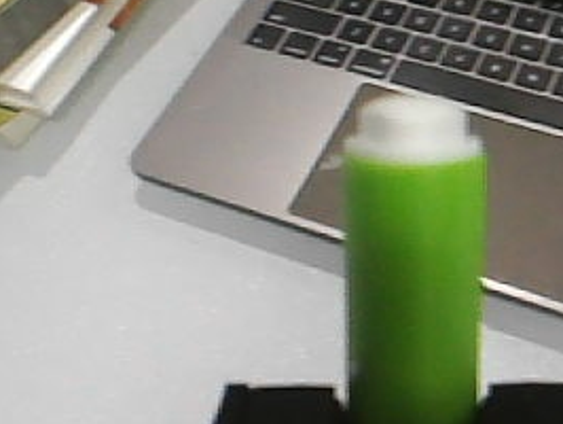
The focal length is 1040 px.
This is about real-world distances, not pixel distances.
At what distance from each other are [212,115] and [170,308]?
10.2 cm

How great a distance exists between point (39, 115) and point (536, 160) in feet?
0.782

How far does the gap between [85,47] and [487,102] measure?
199 mm

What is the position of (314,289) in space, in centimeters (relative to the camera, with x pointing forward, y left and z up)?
(45.2, -1.4, -3.3)

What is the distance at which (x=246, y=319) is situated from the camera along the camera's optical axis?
44.7 cm

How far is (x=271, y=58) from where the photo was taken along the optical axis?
0.525 meters

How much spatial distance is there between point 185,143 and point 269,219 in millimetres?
61

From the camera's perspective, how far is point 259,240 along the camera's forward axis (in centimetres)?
47.1

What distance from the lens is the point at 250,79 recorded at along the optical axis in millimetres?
518

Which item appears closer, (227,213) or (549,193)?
(549,193)

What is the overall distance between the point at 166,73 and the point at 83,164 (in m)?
0.067

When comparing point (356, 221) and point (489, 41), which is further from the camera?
point (489, 41)

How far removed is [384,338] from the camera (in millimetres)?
107

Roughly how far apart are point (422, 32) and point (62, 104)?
0.606ft

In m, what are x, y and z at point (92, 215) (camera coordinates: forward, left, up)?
(0.493, 0.086, -0.001)

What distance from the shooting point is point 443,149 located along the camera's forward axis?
3.97 inches

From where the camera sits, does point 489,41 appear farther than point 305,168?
Yes

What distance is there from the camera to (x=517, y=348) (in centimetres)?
42.0

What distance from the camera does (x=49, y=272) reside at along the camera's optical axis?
0.478 meters

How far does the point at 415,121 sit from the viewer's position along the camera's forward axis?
0.102m

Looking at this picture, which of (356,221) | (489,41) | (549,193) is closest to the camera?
(356,221)

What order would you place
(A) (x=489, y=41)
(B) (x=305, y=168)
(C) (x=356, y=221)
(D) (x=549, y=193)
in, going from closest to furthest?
(C) (x=356, y=221)
(D) (x=549, y=193)
(B) (x=305, y=168)
(A) (x=489, y=41)

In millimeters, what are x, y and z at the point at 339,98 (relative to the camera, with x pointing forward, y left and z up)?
(503, -28, 55)
